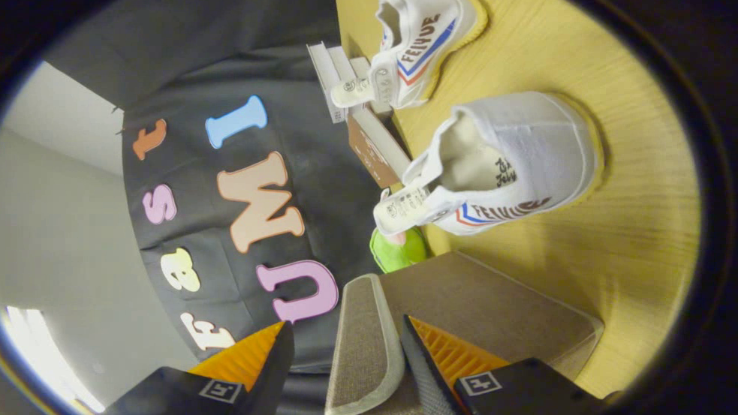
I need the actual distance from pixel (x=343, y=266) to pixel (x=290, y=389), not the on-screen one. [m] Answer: approximately 0.740 m
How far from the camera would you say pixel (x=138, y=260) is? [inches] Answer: approximately 36.7 in
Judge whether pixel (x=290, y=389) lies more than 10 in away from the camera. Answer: yes
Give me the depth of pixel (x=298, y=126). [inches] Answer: approximately 35.7 in
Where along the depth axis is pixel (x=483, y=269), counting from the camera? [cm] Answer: approximately 26.6 cm
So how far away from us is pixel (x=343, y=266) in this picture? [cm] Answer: approximately 94.6 cm
